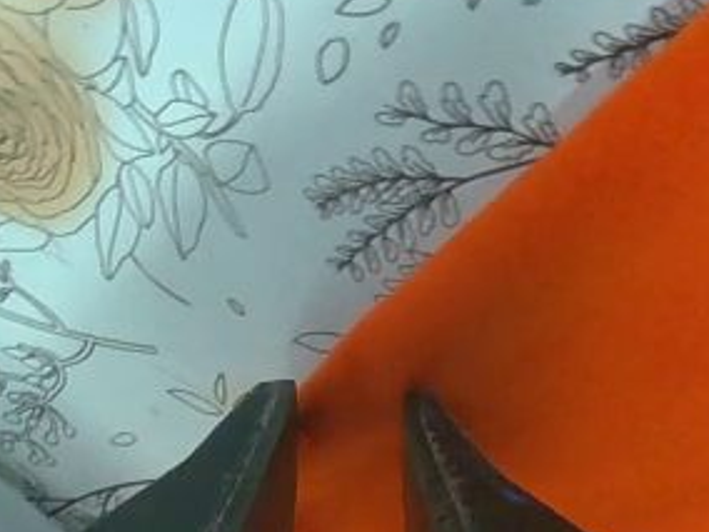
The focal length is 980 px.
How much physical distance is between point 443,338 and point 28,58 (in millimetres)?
71

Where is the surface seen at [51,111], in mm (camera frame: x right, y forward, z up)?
(-44, 144, 23)

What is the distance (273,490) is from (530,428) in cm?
4.8

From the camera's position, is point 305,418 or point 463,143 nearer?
point 463,143

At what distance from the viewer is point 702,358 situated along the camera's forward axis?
0.125 meters

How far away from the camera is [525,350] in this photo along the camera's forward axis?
5.30 inches

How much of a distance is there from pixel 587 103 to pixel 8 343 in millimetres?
119

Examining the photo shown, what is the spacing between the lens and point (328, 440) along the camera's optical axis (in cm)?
15.6

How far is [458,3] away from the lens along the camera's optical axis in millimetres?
111

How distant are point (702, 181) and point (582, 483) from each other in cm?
5.4

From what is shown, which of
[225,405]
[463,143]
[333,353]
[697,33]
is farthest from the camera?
[225,405]

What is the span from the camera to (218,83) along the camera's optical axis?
5.11 inches

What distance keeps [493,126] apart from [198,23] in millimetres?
40

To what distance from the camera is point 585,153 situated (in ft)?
0.373

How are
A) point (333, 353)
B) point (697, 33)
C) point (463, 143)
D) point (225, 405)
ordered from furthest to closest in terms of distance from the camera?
point (225, 405) → point (333, 353) → point (463, 143) → point (697, 33)

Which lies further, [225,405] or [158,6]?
[225,405]

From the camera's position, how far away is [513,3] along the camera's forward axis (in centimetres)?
10.9

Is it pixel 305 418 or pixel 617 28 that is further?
pixel 305 418

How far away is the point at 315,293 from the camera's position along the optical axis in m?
0.145

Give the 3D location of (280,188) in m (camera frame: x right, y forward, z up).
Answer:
(-0.010, 0.136, 0.011)

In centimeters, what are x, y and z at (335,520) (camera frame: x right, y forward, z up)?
(-0.3, 16.7, -4.4)

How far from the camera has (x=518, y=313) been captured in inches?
5.16

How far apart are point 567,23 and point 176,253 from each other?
0.072 meters
